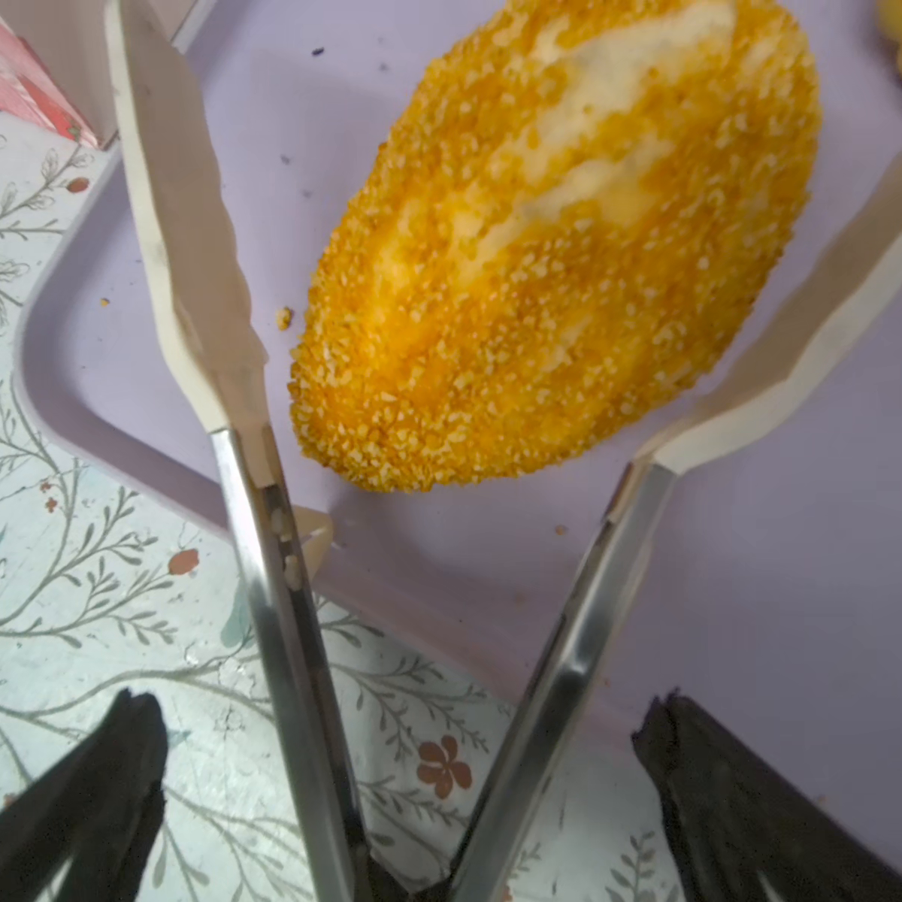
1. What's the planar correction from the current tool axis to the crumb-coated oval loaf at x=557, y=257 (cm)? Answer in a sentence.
The alignment correction needed for the crumb-coated oval loaf at x=557, y=257 in gripper coordinates is 3cm right and 7cm up.
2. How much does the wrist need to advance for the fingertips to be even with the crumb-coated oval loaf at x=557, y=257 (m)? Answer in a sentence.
Ignoring sideways offset, the crumb-coated oval loaf at x=557, y=257 is ahead of the fingertips along the gripper's pointing direction by 0.04m.
